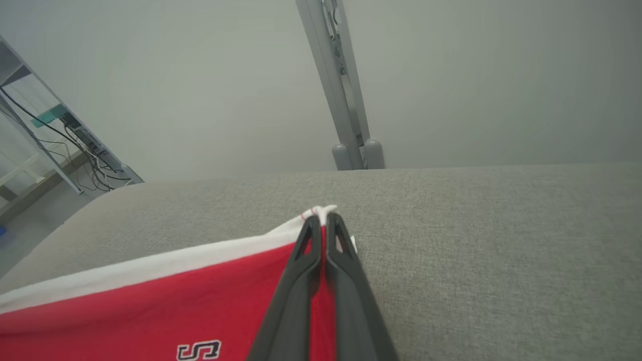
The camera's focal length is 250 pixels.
The grey metal post at (341,100) sits 51.1 centimeters from the camera.
The surface at (323,160) sits 64.2 centimeters from the camera.
The surface at (427,276) sits 16.4 centimeters from the camera.
The surface at (149,214) sits 35.4 centimeters from the camera.
The surface at (88,45) sits 62.2 centimeters from the camera.
The surface at (558,13) sits 30.4 centimeters from the camera.
The depth of the surface at (268,187) exceeds that of the surface at (497,276) by 16.7 centimeters.
Going straight from the grey metal post at (341,100) to the surface at (558,13) covers 34.4 centimeters.
